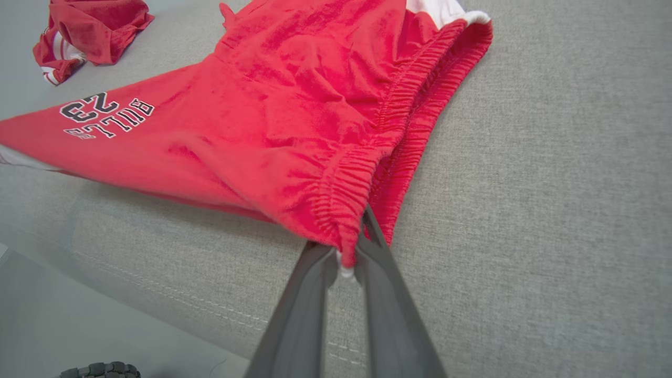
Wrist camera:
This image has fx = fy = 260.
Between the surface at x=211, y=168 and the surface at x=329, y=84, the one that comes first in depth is the surface at x=211, y=168.
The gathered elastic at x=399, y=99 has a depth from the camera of 15 cm.
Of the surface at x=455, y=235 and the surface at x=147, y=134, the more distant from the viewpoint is the surface at x=147, y=134.
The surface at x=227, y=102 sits 20 cm from the camera.
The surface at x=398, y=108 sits 15 cm from the camera.
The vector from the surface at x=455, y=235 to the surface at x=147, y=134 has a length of 21 cm.
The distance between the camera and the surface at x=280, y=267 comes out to 15 cm.
